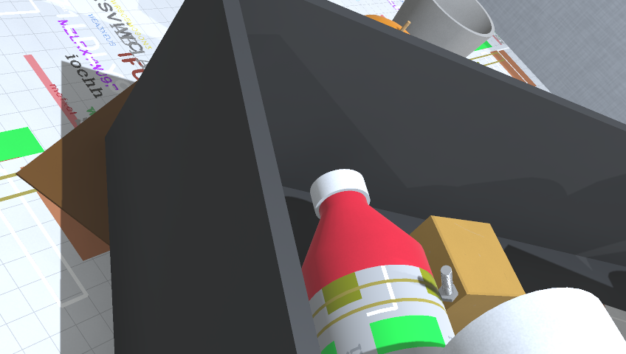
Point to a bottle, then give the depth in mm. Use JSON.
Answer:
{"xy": [368, 277], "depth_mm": 321}

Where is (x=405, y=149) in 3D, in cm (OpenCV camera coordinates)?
(5.3, -1.6, 41.7)

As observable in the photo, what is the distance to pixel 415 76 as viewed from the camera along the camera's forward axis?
0.371 m

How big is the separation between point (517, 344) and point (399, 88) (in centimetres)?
17.3

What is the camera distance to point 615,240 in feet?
1.841

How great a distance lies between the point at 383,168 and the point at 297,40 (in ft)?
0.389

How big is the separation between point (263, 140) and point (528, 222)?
1.059ft

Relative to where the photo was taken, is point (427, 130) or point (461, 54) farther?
point (461, 54)

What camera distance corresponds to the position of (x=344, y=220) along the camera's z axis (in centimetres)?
35.2

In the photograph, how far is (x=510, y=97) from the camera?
1.314ft

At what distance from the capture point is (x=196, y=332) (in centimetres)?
24.1

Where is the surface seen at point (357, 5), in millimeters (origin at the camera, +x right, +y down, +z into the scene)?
(39, -151, 640)

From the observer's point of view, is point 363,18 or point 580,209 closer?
point 363,18

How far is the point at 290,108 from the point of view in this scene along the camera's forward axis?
37.0 centimetres

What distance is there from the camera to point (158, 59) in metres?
0.327

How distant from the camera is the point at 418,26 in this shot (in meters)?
0.522

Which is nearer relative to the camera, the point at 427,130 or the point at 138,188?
the point at 138,188

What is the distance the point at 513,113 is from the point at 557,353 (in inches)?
8.08
